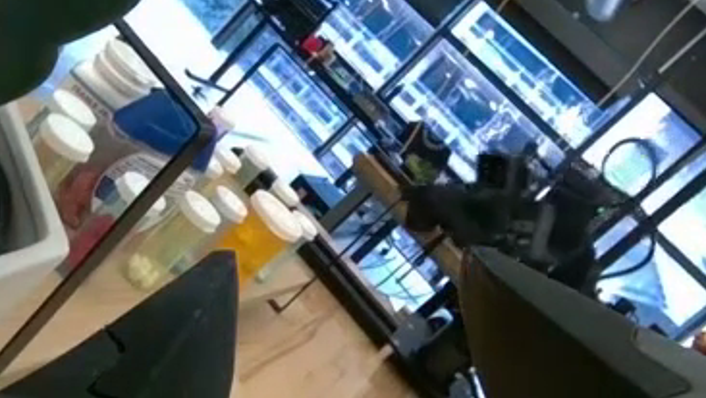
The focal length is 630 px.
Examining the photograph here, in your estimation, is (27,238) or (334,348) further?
(334,348)

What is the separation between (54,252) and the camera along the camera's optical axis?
161mm

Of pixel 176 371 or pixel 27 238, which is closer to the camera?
pixel 176 371

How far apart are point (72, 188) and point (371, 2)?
176.26 inches

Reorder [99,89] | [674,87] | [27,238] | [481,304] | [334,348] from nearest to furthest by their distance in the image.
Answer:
[481,304]
[27,238]
[99,89]
[334,348]
[674,87]

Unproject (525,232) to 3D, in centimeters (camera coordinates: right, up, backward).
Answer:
(16.4, -3.1, -62.0)

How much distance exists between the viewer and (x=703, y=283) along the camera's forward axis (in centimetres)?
433.1

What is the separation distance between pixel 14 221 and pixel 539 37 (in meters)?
4.712

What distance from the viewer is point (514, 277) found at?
0.306 ft

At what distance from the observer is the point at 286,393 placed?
50.6cm

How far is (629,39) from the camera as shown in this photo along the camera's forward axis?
4.425 metres

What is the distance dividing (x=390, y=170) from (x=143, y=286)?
6.308 feet

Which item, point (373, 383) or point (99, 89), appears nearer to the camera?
point (99, 89)

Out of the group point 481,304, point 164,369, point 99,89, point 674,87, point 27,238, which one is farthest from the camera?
point 674,87

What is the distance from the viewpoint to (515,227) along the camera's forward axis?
0.622m

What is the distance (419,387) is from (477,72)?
3962 millimetres

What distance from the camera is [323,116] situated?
453.6cm

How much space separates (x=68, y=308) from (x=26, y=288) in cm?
14.7

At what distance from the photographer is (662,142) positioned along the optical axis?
14.470 ft

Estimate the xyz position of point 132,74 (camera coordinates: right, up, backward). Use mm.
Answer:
(-133, 75, -361)

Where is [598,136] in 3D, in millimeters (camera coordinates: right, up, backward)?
(1680, 439, -4463)

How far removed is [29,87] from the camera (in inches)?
5.76

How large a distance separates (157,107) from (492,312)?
282 mm
